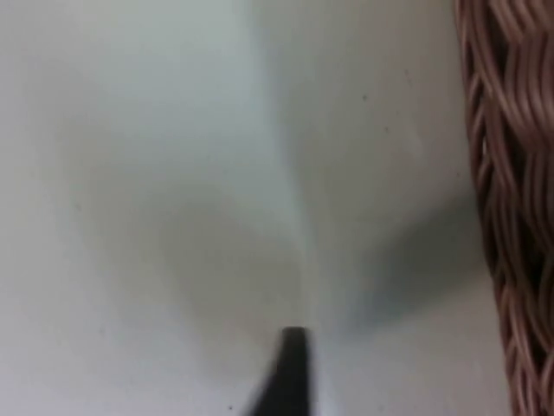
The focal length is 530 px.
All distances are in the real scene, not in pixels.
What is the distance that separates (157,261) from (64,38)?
50 mm

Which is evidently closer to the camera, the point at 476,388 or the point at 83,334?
the point at 83,334

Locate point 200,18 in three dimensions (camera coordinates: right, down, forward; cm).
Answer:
(-1.7, -4.3, 11.7)

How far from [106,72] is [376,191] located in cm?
6.8

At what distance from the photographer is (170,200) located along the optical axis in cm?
11.9

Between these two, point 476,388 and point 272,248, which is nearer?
point 272,248

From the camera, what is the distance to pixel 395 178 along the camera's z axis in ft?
0.44

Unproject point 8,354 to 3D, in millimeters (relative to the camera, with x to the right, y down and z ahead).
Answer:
(-57, 29, 113)

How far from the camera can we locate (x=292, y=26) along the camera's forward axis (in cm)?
12.3

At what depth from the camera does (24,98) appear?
10.9cm

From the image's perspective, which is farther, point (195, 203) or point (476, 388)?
point (476, 388)

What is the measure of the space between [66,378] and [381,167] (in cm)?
8.7

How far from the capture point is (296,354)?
0.424ft

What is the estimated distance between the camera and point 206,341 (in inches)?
4.91

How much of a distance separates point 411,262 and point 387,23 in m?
0.06

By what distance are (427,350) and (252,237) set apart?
2.25 inches

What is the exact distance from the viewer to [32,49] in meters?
0.11

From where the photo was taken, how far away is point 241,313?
0.13 metres

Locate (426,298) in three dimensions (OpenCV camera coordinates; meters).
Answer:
(0.038, 0.021, 0.139)

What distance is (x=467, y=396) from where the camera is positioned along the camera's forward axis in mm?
146
